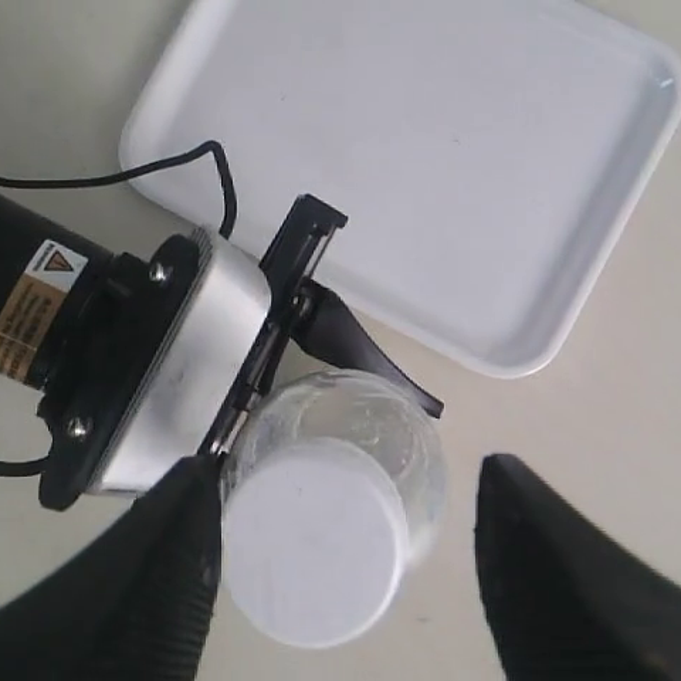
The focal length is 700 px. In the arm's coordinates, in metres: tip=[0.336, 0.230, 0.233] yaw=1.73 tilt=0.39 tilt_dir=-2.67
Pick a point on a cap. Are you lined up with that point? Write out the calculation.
Cap: pixel (312, 539)
Spot straight below the gripper: (362, 480)
Offset right in the image: about -0.010 m
Offset up in the image: about -0.012 m
Image right, in the arm's axes = (cos(yaw), sin(yaw)) = (cos(1.73), sin(1.73)) = (-0.159, 0.987)
Image up, in the arm's axes = (-sin(yaw), cos(yaw)) = (-0.987, -0.159)
Move = offset right * image right + offset up * image up = -0.010 * (-0.159, 0.987) + (-0.012) * (-0.987, -0.159) = (0.013, -0.008) m
Target = tip + move = (0.336, 0.230) + (0.013, -0.008) = (0.349, 0.222) m
Distance to move = sqrt(0.013^2 + (-0.008)^2) = 0.015 m
Lined up (within 0.02 m)? 0.015 < 0.02, so yes
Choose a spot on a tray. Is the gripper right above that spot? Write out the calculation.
Tray: pixel (416, 158)
Spot straight below the gripper: (362, 480)
Offset right in the image: about 0.009 m
Offset up in the image: about 0.123 m
Image right, in the arm's axes = (cos(yaw), sin(yaw)) = (cos(1.73), sin(1.73)) = (-0.159, 0.987)
Image up, in the arm's axes = (-sin(yaw), cos(yaw)) = (-0.987, -0.159)
Move = offset right * image right + offset up * image up = 0.009 * (-0.159, 0.987) + 0.123 * (-0.987, -0.159) = (-0.123, -0.011) m
Target = tip + move = (0.336, 0.230) + (-0.123, -0.011) = (0.213, 0.219) m
Distance to move = sqrt((-0.123)^2 + (-0.011)^2) = 0.123 m
Lined up (within 0.02 m)? 0.123 >= 0.02, so no
